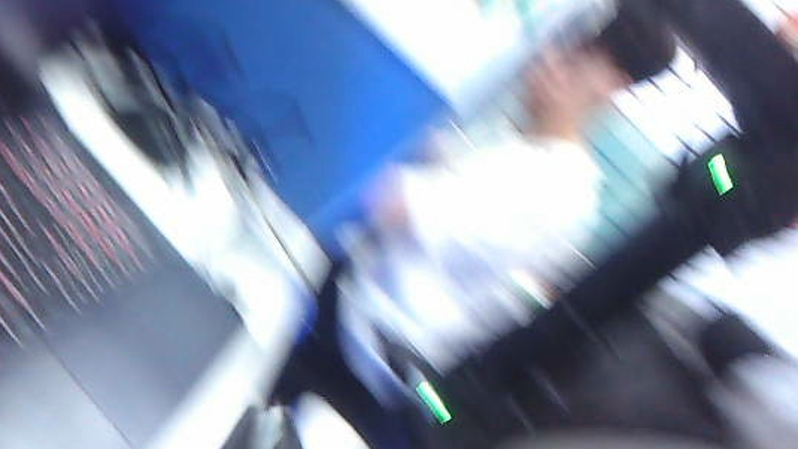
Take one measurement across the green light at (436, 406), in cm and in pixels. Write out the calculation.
Physical span ≈ 3.2 cm
Opposite edges: (420, 384), (446, 420)
Apparent span = √((446 - 420)² + (420 - 384)²) = 44 px
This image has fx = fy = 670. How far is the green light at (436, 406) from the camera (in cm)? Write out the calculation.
Depth = focal length × physical span / apparent span = 670 × 3.2 / 44 = 48.7 cm
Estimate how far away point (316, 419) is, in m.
0.569
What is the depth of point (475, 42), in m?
0.738
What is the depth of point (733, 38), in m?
0.414
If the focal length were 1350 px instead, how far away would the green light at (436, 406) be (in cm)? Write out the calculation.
Depth = focal length × physical span / apparent span = 1350 × 3.2 / 44 = 98.2 cm
